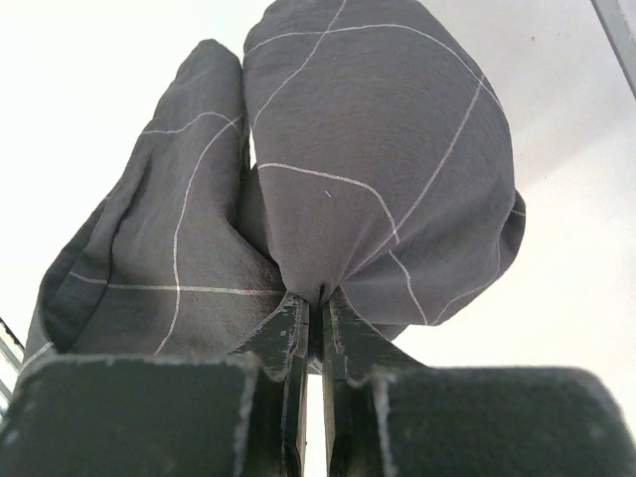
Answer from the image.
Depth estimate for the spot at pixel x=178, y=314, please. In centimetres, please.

14.4 centimetres from the camera.

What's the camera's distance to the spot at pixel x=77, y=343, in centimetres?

Roughly 15.6 centimetres from the viewpoint.

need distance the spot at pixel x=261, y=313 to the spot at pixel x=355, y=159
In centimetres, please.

Best guess: 6.3 centimetres.

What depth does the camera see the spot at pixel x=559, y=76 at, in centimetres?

Looks like 40.6 centimetres.

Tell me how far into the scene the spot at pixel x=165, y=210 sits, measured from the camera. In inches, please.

It's 6.4 inches away.

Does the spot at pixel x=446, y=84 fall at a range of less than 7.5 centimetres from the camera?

Nope.

